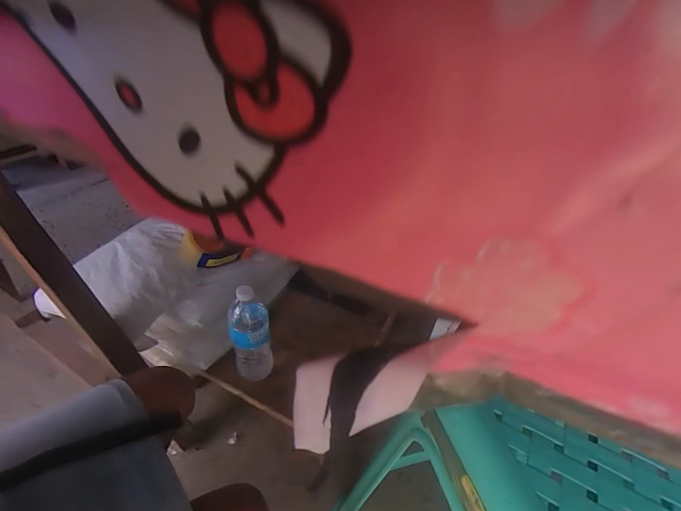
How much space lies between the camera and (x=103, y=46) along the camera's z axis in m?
0.085

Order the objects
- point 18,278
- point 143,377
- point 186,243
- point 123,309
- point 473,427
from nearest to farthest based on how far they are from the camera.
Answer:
1. point 473,427
2. point 143,377
3. point 123,309
4. point 186,243
5. point 18,278

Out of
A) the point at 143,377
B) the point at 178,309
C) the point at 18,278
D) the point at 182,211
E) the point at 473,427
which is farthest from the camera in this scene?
the point at 18,278

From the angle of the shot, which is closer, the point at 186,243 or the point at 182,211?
the point at 182,211

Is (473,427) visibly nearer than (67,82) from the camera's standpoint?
No

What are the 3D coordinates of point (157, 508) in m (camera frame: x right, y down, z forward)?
(-0.240, 0.333, 0.453)

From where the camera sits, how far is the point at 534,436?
24.9 cm

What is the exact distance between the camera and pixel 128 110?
0.095 m

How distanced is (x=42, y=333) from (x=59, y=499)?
48.9 centimetres

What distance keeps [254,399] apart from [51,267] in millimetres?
468

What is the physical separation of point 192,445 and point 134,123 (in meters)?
0.888

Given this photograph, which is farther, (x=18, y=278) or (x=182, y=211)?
(x=18, y=278)

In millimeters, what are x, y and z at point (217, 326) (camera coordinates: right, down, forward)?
(-304, 176, 854)

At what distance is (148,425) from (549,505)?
0.513 metres

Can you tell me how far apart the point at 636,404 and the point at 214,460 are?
914 millimetres

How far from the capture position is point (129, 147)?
0.328 ft

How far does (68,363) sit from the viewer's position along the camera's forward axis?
71.6 centimetres

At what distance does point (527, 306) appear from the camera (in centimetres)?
6.6

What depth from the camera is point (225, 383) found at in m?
0.802

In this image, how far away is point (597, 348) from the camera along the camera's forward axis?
6.7cm

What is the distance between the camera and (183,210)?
0.319 ft

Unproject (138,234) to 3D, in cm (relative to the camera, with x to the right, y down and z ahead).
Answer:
(-50.6, -5.3, 86.6)

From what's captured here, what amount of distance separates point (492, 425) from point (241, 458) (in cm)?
72.6
